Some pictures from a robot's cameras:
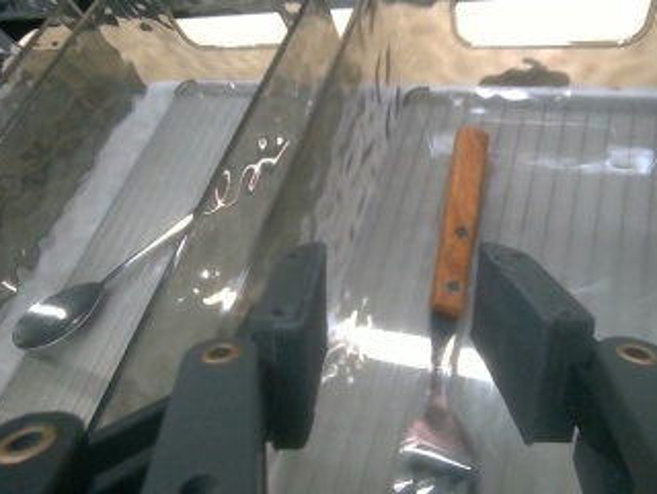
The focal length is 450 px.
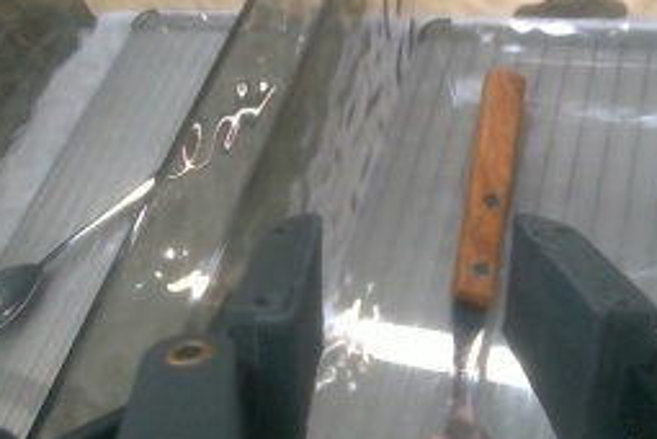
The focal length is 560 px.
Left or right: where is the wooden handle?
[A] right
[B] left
A
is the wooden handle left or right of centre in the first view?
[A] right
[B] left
A
